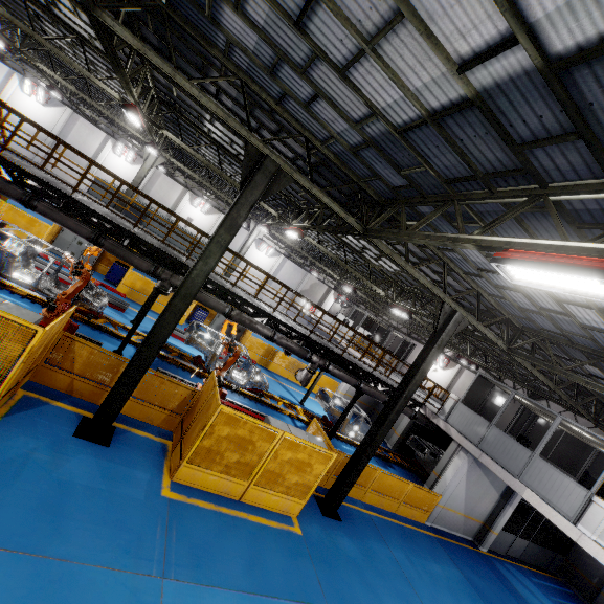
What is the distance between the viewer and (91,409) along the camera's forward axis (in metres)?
9.16

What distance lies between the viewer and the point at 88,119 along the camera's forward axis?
3001 centimetres

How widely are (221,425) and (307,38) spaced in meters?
8.31

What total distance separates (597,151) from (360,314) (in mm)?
41823

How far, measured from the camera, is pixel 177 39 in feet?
26.7

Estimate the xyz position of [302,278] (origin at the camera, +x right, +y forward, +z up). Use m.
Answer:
(0.05, 41.55, 2.87)

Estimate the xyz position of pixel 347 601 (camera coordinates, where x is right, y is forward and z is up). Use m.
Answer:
(1.11, 8.22, -7.30)

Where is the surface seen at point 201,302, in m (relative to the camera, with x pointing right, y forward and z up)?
(-3.73, 12.61, 0.01)

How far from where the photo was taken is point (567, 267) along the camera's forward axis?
12.9 feet

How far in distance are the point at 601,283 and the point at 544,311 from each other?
6.94m

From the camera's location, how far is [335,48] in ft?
16.9

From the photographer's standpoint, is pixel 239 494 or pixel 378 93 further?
pixel 239 494

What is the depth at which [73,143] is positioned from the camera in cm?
3158

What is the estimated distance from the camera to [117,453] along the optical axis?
828 cm

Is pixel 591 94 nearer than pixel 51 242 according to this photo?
Yes

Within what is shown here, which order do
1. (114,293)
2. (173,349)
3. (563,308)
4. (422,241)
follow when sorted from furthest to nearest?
(114,293) → (173,349) → (563,308) → (422,241)

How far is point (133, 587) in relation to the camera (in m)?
5.79

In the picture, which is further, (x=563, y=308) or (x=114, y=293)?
(x=114, y=293)

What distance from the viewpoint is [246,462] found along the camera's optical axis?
9.08 metres

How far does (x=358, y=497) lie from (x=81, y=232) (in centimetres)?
1388

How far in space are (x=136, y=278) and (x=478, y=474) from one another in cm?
2020

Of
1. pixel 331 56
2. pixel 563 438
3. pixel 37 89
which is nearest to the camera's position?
pixel 331 56

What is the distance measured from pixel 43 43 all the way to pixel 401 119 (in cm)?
1411
